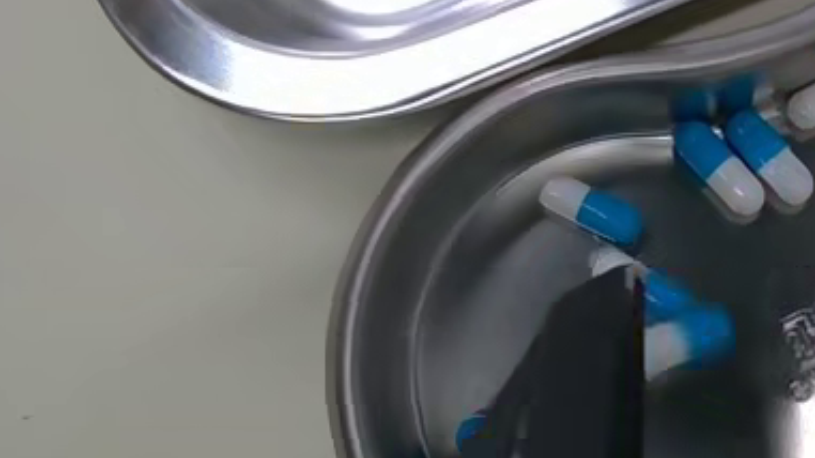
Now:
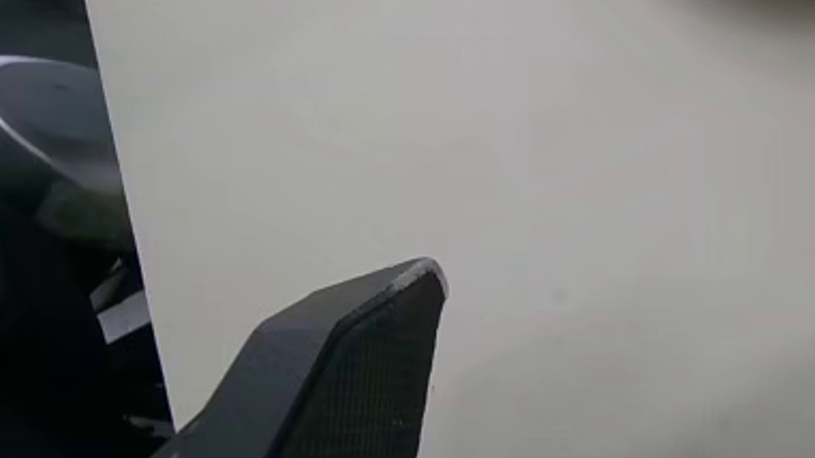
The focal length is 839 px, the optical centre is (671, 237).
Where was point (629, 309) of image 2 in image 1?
[82, 438]
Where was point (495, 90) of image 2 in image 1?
out of view
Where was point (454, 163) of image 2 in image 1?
out of view
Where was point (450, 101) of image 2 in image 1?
out of view
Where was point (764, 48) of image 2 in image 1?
[262, 150]
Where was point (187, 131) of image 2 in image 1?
out of view
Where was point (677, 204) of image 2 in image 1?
[145, 327]
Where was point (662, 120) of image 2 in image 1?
[146, 223]
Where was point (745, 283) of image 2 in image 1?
[192, 425]
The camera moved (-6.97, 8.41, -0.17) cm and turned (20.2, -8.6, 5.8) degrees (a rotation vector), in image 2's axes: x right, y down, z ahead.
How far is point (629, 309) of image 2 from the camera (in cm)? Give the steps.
Match in image 1: (82, 438)
Lens distortion: too large to triangulate
Depth ≈ 13.9 cm
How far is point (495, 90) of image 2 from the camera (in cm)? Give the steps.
Match in image 1: out of view, so can't triangulate
Depth ≈ 17.2 cm
